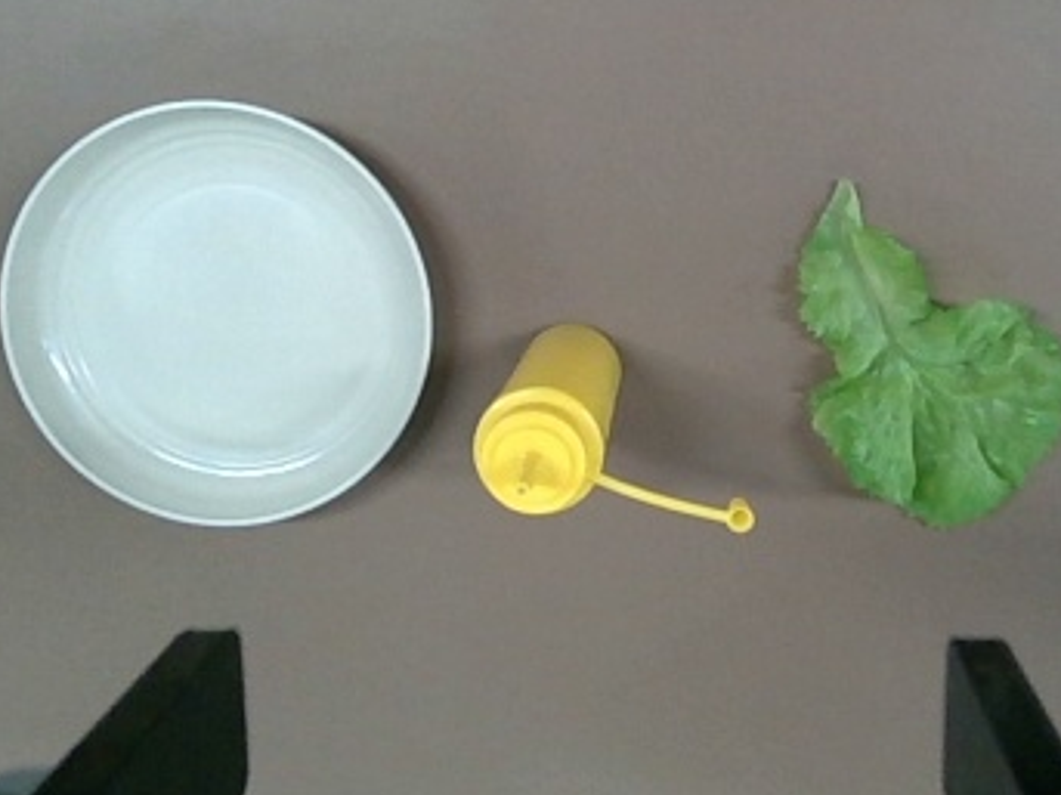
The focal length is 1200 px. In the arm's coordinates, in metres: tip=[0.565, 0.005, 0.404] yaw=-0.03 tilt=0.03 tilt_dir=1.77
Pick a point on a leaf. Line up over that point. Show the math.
Leaf: pixel (941, 409)
Where the gripper would land: (660, 279)
Offset right in the image: about 0.131 m
Offset up in the image: about -0.060 m
Image right, in the arm's axes = (cos(yaw), sin(yaw)) = (cos(-0.03), sin(-0.03)) = (1.000, -0.030)
Image up, in the arm's axes = (-sin(yaw), cos(yaw)) = (0.030, 1.000)
Move = offset right * image right + offset up * image up = 0.131 * (1.000, -0.030) + (-0.060) * (0.030, 1.000) = (0.129, -0.064) m
Target = tip + move = (0.565, 0.005) + (0.129, -0.064) = (0.694, -0.059) m
Distance to move = sqrt(0.129^2 + (-0.064)^2) = 0.144 m
Lined up to begin with (within 0.02 m)? 0.144 >= 0.02, so no
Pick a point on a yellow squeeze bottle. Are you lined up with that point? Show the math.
Yellow squeeze bottle: pixel (542, 428)
Where the gripper would land: (660, 279)
Offset right in the image: about -0.039 m
Offset up in the image: about -0.033 m
Image right, in the arm's axes = (cos(yaw), sin(yaw)) = (cos(-0.03), sin(-0.03)) = (1.000, -0.030)
Image up, in the arm's axes = (-sin(yaw), cos(yaw)) = (0.030, 1.000)
Move = offset right * image right + offset up * image up = -0.039 * (1.000, -0.030) + (-0.033) * (0.030, 1.000) = (-0.040, -0.032) m
Target = tip + move = (0.565, 0.005) + (-0.040, -0.032) = (0.525, -0.027) m
Distance to move = sqrt((-0.040)^2 + (-0.032)^2) = 0.051 m
Lined up (within 0.02 m)? 0.051 >= 0.02, so no
